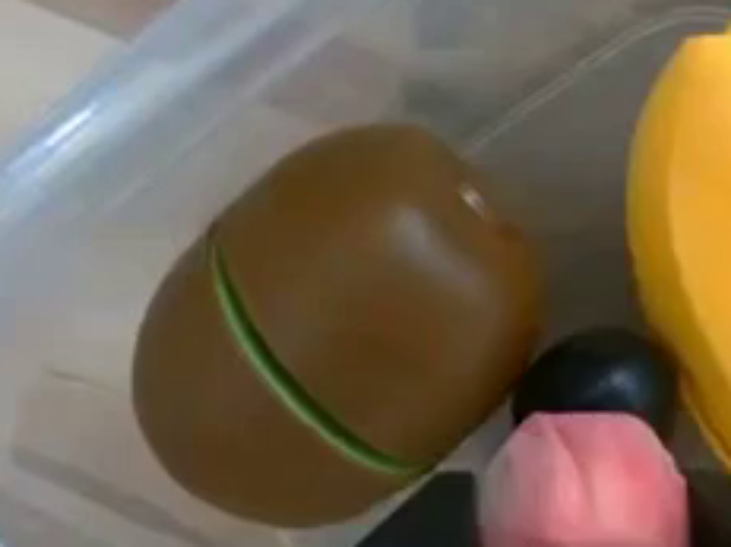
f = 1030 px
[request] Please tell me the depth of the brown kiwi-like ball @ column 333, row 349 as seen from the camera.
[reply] 0.144 meters
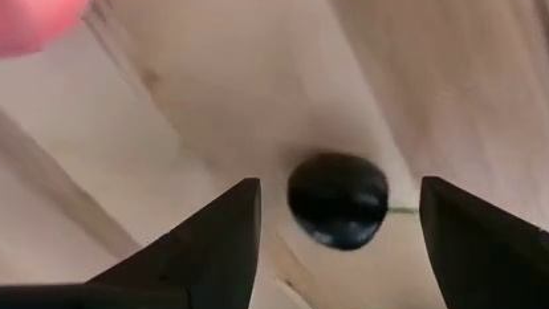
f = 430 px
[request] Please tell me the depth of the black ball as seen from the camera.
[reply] 0.111 meters
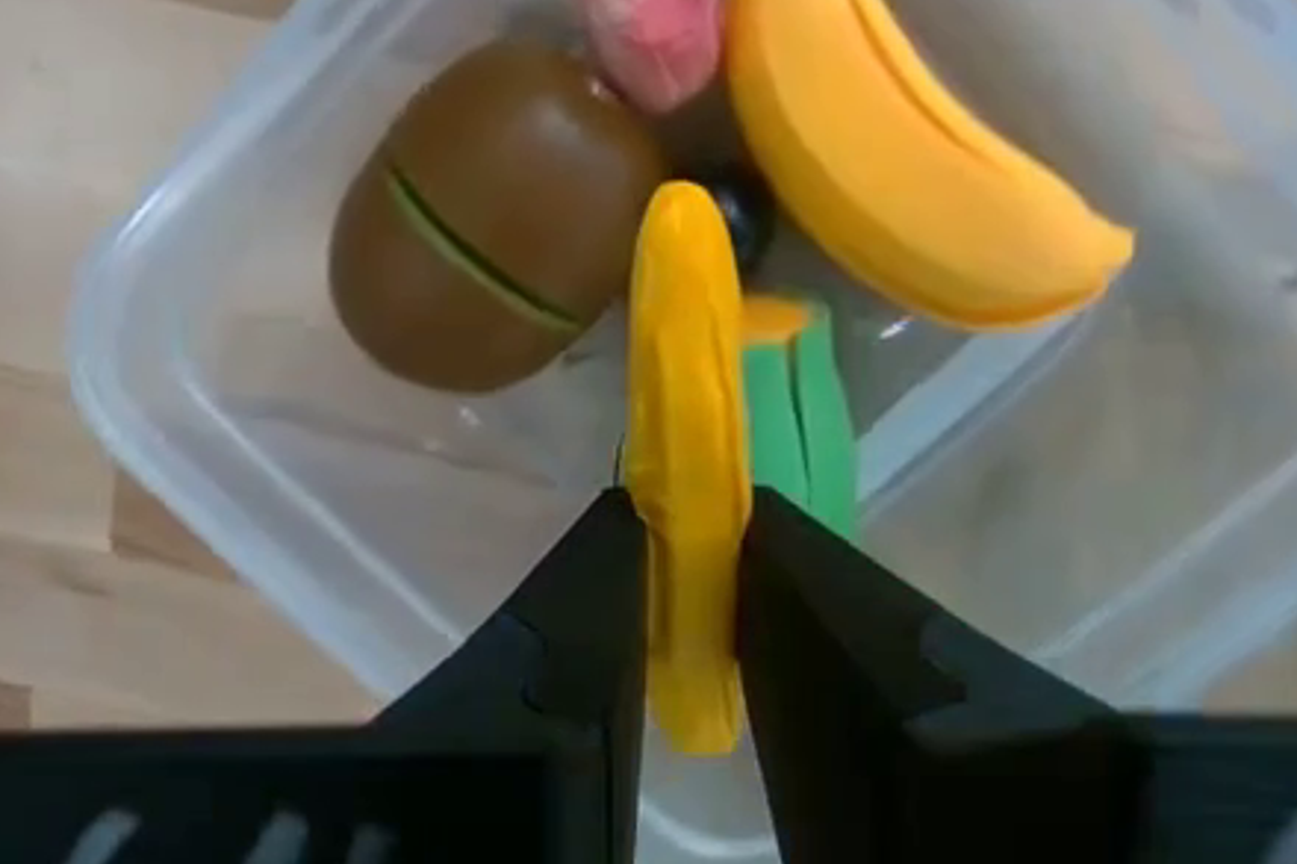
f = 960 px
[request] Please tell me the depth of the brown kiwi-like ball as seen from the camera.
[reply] 0.162 meters
